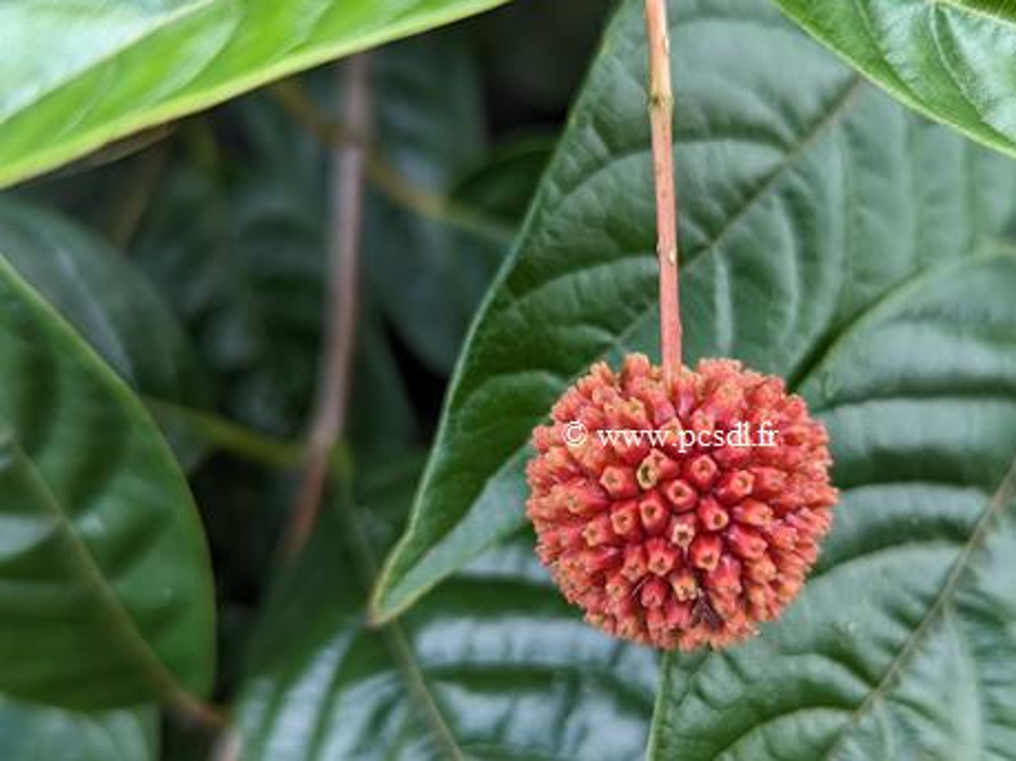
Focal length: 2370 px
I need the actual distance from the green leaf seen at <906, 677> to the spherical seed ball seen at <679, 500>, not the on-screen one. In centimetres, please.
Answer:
I'd say 2.9cm.
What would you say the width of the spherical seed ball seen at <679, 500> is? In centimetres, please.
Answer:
Around 2.1cm, I'd say.
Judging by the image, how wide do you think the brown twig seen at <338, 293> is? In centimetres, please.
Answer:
Close to 0.3cm.
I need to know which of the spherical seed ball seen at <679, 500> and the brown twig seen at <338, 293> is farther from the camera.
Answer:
The brown twig lies farther out.
